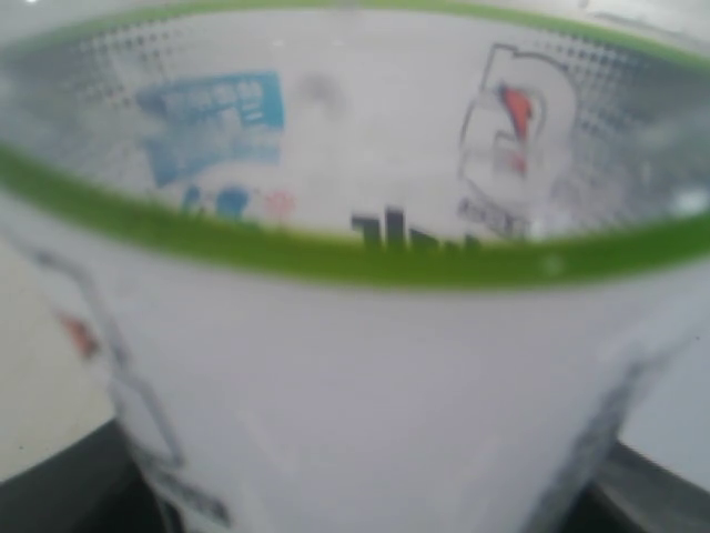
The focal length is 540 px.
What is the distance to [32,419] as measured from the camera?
7.95 inches

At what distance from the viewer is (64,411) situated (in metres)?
0.20

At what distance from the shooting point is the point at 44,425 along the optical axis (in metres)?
0.20

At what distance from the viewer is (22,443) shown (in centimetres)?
19.6

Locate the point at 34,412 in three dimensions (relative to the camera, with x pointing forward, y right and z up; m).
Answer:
(0.204, -0.118, -0.063)

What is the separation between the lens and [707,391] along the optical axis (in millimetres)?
179

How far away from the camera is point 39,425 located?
0.20 meters

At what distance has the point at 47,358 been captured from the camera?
0.22m

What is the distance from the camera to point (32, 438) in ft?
0.65
